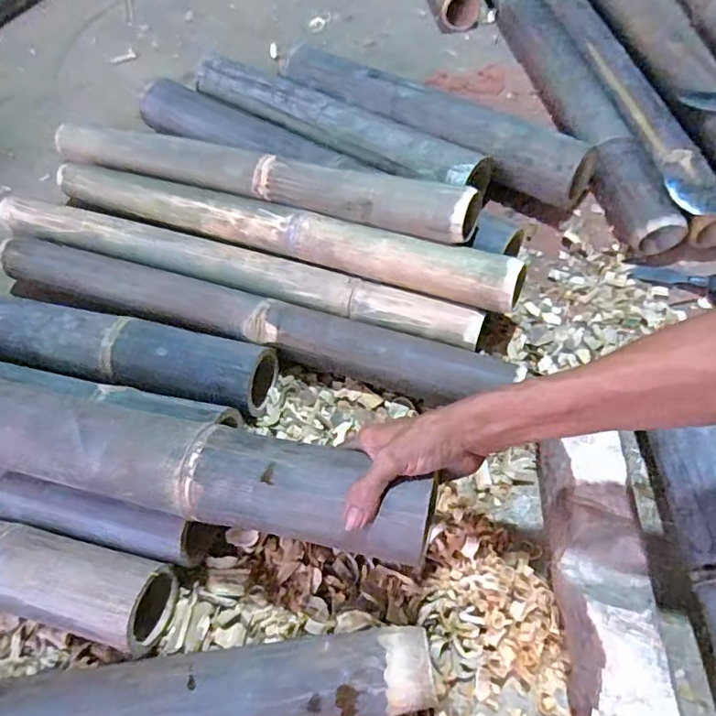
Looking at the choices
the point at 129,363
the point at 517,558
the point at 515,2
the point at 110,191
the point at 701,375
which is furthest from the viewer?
the point at 515,2

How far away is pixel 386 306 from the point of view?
0.573m

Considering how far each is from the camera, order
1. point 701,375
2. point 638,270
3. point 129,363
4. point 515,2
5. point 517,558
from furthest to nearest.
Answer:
point 515,2
point 638,270
point 129,363
point 517,558
point 701,375

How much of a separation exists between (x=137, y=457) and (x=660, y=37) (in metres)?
0.845

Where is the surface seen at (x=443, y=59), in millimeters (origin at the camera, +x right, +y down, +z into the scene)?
(137, -476, 866)

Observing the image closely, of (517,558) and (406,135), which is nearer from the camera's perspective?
(517,558)

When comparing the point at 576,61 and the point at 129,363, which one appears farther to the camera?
the point at 576,61

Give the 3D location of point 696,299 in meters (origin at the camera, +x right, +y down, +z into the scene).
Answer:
(0.369, -0.063, 0.592)

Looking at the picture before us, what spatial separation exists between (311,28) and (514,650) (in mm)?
984

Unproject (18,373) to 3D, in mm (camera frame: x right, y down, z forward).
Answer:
(-351, 16, 562)

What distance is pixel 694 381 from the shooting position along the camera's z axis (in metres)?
0.314

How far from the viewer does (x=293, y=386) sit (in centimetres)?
59.2

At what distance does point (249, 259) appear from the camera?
2.035ft

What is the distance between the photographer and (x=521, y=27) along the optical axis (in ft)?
2.680

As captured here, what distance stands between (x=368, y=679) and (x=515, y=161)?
1.816 ft

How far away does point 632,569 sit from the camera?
0.444 m

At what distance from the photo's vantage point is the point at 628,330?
1.900ft

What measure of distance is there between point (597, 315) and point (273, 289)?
0.358 m

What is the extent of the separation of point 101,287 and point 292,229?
231mm

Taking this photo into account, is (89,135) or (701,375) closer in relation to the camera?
(701,375)

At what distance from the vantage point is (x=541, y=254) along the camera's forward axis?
649mm

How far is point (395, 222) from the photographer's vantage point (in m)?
0.573

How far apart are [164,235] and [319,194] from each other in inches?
8.02
